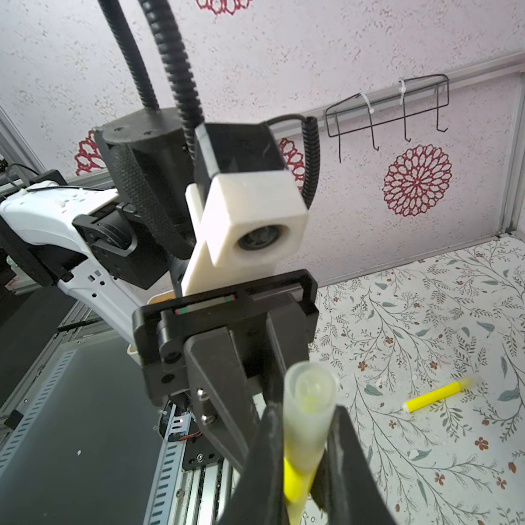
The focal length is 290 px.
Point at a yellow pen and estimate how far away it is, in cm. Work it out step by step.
Position in the image: (447, 390)
Edges: (403, 409), (472, 380)
Span in pixels = sqrt((472 - 403)^2 + (409 - 380)^2) = 75 px
Actual span ≈ 12.7 cm
Distance = focal length * actual span / span in pixels = 290 * 12.7 / 75 = 49.1 cm
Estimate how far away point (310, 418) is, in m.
0.07
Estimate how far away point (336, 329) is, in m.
0.64
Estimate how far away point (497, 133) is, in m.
0.67
